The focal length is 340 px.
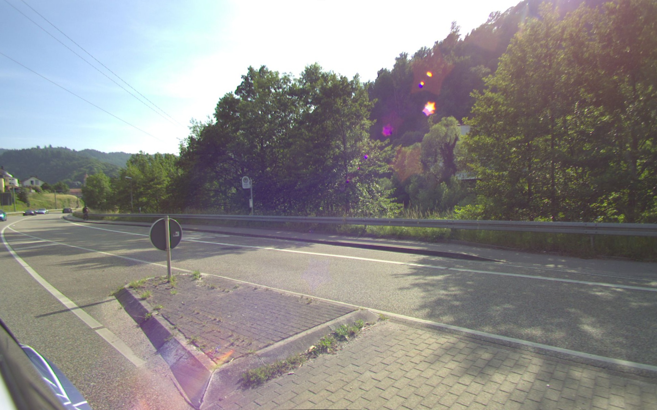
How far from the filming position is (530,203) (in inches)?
481

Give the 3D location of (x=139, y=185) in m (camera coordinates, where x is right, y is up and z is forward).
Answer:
(-25.02, 2.42, 46.53)

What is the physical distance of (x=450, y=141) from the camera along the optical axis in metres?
48.7

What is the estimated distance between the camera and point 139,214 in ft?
124

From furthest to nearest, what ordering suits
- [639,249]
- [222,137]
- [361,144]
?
[222,137]
[361,144]
[639,249]

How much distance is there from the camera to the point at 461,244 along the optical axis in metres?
11.6

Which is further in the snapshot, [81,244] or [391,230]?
[81,244]

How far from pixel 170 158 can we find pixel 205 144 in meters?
39.6

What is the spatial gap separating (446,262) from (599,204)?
18.9 feet

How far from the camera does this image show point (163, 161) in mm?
61923

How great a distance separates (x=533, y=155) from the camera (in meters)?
12.1

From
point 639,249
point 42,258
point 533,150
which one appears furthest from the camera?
point 533,150

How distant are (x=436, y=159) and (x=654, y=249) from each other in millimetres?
52627

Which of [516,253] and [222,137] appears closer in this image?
[516,253]

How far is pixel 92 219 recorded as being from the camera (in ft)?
139

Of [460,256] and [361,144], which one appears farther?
[361,144]

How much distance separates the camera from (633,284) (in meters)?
6.15

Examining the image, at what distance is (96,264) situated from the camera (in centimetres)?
934

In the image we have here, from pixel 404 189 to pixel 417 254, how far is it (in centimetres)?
4894

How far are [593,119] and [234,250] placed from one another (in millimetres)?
14101

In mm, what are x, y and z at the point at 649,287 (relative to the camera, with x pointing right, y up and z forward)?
(5713, -1421, 5972)

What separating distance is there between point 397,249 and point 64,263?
32.8 feet

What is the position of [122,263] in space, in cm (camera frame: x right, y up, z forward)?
(-553, -160, 940)
